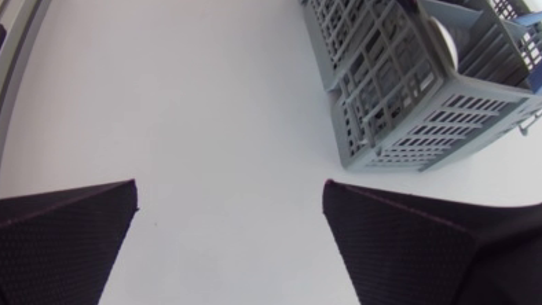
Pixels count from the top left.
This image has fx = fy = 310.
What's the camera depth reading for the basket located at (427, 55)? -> 11.7 centimetres
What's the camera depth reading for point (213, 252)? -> 17.7 centimetres
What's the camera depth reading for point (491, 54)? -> 15.1 centimetres
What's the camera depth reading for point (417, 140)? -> 16.3 centimetres
